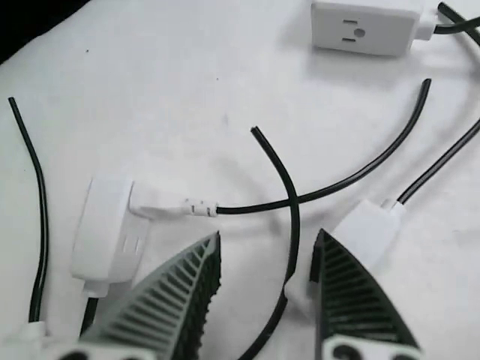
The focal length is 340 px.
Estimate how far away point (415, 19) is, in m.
0.143
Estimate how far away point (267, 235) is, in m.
0.153
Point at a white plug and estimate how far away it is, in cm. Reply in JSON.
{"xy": [367, 26], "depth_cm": 15.3}
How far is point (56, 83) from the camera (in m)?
0.202
